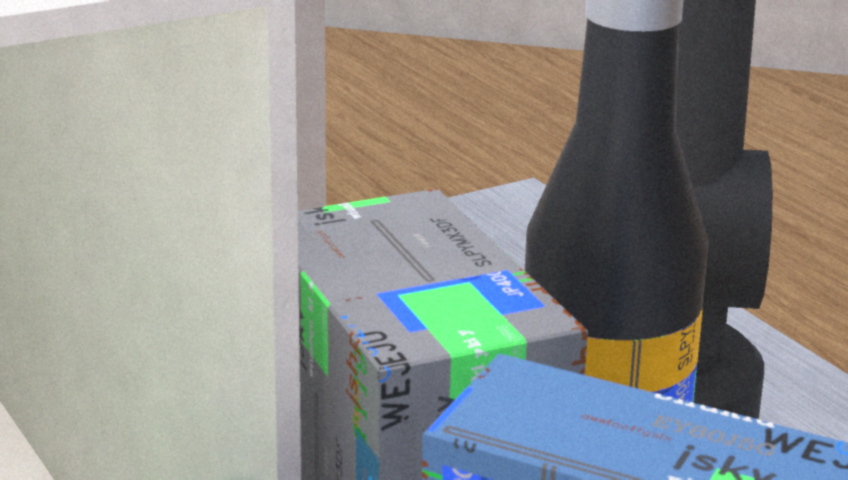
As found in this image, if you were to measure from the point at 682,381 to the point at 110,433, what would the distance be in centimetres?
19.3

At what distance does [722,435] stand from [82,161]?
0.262 m

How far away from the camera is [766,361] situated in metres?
0.787

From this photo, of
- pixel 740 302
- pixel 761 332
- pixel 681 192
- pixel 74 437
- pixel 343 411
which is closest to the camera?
pixel 343 411

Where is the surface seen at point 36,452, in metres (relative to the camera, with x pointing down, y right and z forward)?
(0.084, -0.152, 0.692)

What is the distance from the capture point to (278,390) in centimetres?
45.7

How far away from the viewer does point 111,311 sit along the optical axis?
22.34 inches

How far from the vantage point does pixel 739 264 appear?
66.9cm

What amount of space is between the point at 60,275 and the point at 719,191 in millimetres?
248

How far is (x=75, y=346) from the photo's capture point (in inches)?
24.12

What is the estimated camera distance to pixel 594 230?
0.555m

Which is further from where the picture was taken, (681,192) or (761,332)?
(761,332)

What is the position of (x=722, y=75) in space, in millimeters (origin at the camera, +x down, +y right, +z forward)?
(-62, 112, 661)

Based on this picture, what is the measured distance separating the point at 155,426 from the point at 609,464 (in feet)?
0.733

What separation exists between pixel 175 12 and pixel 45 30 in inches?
1.21

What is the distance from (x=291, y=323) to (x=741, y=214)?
0.268 meters

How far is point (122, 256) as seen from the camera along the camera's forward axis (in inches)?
21.48

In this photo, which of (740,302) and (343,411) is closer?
(343,411)

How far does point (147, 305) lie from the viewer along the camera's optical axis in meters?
0.534

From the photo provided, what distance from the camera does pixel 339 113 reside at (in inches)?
137.54

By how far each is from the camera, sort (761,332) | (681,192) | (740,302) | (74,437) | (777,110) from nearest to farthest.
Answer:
(681,192) → (74,437) → (740,302) → (761,332) → (777,110)

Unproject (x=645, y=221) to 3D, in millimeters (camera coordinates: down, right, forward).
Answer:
(-6, 70, 553)

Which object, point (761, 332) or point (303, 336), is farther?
point (761, 332)
